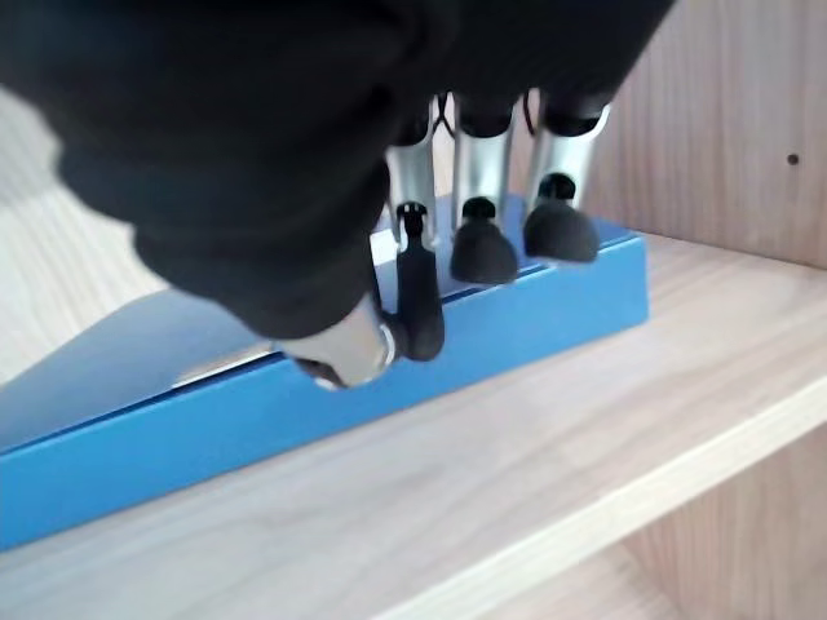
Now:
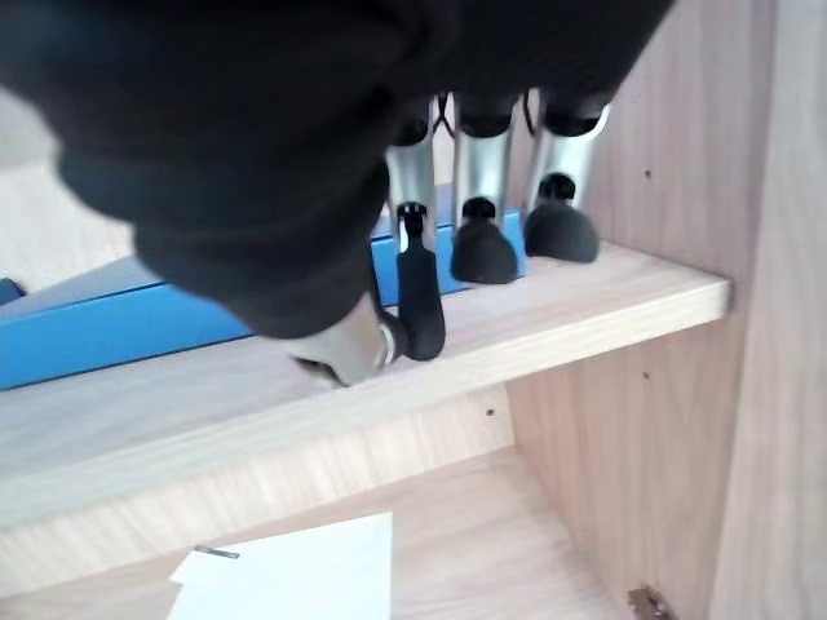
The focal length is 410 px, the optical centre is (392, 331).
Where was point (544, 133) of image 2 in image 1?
on the gripper
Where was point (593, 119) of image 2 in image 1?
on the gripper
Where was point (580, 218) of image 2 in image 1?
on the gripper
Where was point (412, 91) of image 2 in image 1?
on the gripper
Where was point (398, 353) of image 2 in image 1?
on the gripper
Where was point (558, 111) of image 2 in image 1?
on the gripper
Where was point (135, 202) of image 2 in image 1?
on the gripper
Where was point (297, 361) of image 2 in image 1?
on the gripper
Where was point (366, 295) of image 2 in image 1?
on the gripper
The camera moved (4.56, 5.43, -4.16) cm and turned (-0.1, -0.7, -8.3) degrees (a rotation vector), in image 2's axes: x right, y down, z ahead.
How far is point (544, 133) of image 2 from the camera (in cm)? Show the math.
In image 1: it moves with the camera, so can't triangulate
Estimated depth ~ 11.5 cm
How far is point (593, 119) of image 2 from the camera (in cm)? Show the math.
In image 1: it moves with the camera, so can't triangulate
Estimated depth ~ 10.8 cm
